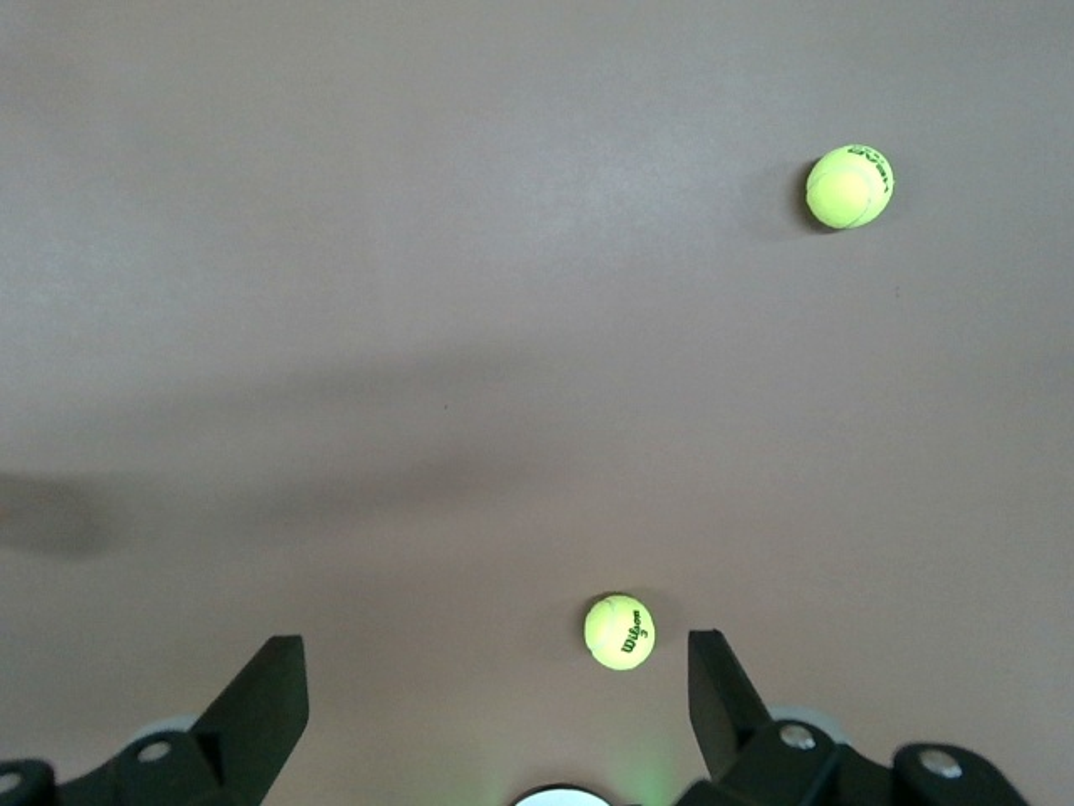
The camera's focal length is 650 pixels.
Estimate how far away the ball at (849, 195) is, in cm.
52.3
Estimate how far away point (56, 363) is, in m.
0.60
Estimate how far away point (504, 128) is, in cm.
56.1
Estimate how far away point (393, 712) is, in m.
0.69
